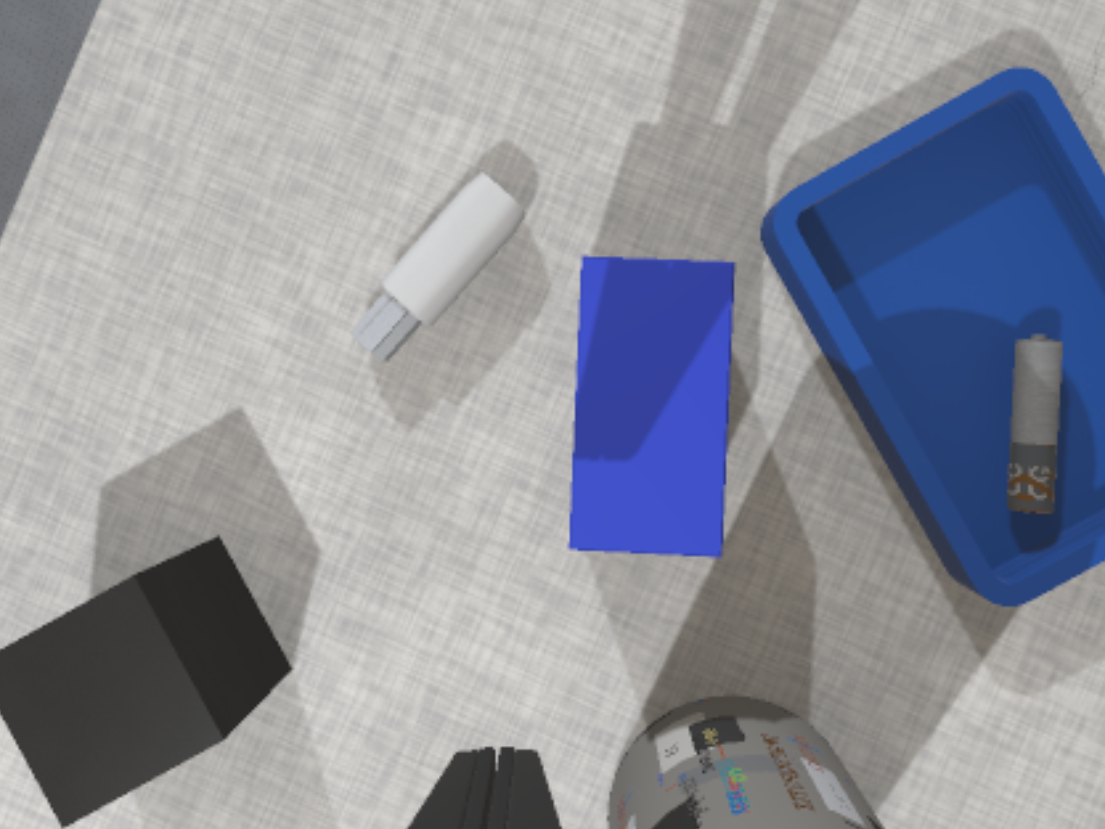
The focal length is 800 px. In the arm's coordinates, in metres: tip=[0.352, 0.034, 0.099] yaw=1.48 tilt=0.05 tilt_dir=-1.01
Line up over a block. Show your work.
Block: at (653, 406)
Going straight down, the gripper lands at: (535, 596)
Error right in the picture: about 0.029 m
Error up in the picture: about 0.054 m
Picture right, in the arm's axes = (cos(yaw), sin(yaw)) = (cos(1.48), sin(1.48)) = (0.091, 0.996)
Picture up, in the arm's axes = (-sin(yaw), cos(yaw)) = (-0.996, 0.091)
Move = error right * picture right + error up * picture up = 0.029 * (0.091, 0.996) + 0.054 * (-0.996, 0.091) = (-0.051, 0.034) m
Goal = tip + move = (0.352, 0.034) + (-0.051, 0.034) = (0.301, 0.068) m
Length of the move = sqrt((-0.051)^2 + 0.034^2) = 0.061 m
Lined up already (within 0.02 m)? 0.061 >= 0.02, so no
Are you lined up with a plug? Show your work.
Plug: at (441, 266)
Going straight down, the gripper lands at: (535, 596)
Error right in the picture: about -0.022 m
Error up in the picture: about 0.089 m
Picture right, in the arm's axes = (cos(yaw), sin(yaw)) = (cos(1.48), sin(1.48)) = (0.091, 0.996)
Picture up, in the arm's axes = (-sin(yaw), cos(yaw)) = (-0.996, 0.091)
Move = error right * picture right + error up * picture up = -0.022 * (0.091, 0.996) + 0.089 * (-0.996, 0.091) = (-0.091, -0.014) m
Goal = tip + move = (0.352, 0.034) + (-0.091, -0.014) = (0.261, 0.020) m
Length of the move = sqrt((-0.091)^2 + (-0.014)^2) = 0.092 m
Lined up (within 0.02 m)? 0.092 >= 0.02, so no
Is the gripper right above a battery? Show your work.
Battery: at (1034, 425)
Going straight down, the gripper lands at: (535, 596)
Error right in the picture: about 0.128 m
Error up in the picture: about 0.047 m
Picture right, in the arm's axes = (cos(yaw), sin(yaw)) = (cos(1.48), sin(1.48)) = (0.091, 0.996)
Picture up, in the arm's axes = (-sin(yaw), cos(yaw)) = (-0.996, 0.091)
Move = error right * picture right + error up * picture up = 0.128 * (0.091, 0.996) + 0.047 * (-0.996, 0.091) = (-0.035, 0.132) m
Goal = tip + move = (0.352, 0.034) + (-0.035, 0.132) = (0.317, 0.166) m
Length of the move = sqrt((-0.035)^2 + 0.132^2) = 0.137 m
Lined up (within 0.02 m)? 0.137 >= 0.02, so no
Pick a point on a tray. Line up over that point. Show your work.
Tray: at (957, 313)
Going straight down, the gripper lands at: (535, 596)
Error right in the picture: about 0.114 m
Error up in the picture: about 0.077 m
Picture right, in the arm's axes = (cos(yaw), sin(yaw)) = (cos(1.48), sin(1.48)) = (0.091, 0.996)
Picture up, in the arm's axes = (-sin(yaw), cos(yaw)) = (-0.996, 0.091)
Move = error right * picture right + error up * picture up = 0.114 * (0.091, 0.996) + 0.077 * (-0.996, 0.091) = (-0.066, 0.121) m
Goal = tip + move = (0.352, 0.034) + (-0.066, 0.121) = (0.286, 0.155) m
Length of the move = sqrt((-0.066)^2 + 0.121^2) = 0.138 m
Lined up already (within 0.02 m)? 0.138 >= 0.02, so no
